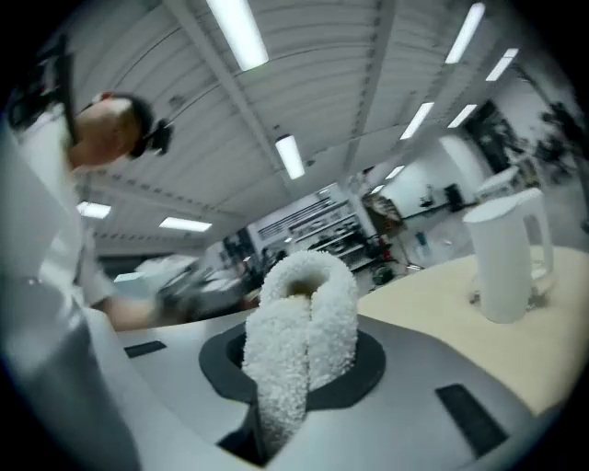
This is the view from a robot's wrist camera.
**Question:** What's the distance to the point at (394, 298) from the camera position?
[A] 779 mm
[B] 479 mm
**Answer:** B

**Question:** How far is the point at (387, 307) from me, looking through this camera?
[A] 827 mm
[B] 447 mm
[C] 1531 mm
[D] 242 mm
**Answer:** B

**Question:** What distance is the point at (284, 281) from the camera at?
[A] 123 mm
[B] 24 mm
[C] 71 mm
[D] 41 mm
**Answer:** C

